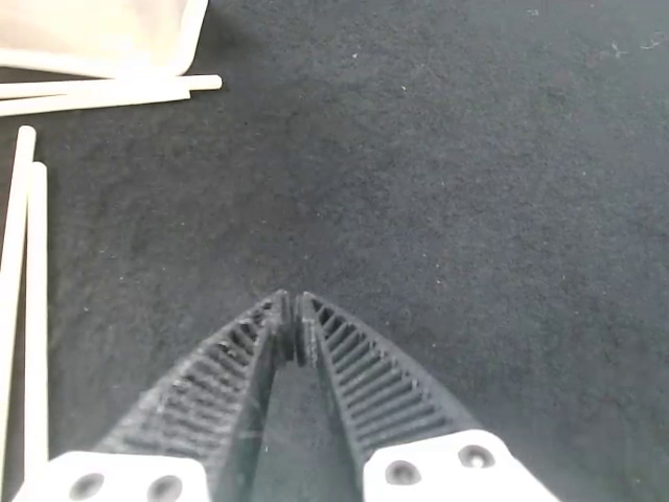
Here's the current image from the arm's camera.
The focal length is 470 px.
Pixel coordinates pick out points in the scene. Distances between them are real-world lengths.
The straight-line distance between the point at (239, 253) and the point at (259, 234) is one centimetre.
The camera is separated from the point at (502, 360) by seventeen centimetres.
From where the picture was taken, the point at (497, 375) is about seventeen centimetres away.
The point at (572, 296) and the point at (376, 167) are nine centimetres apart.
The distance from the camera to the point at (239, 253) comes out to eighteen centimetres.
Judging by eye, the point at (259, 234) is nineteen centimetres from the camera.
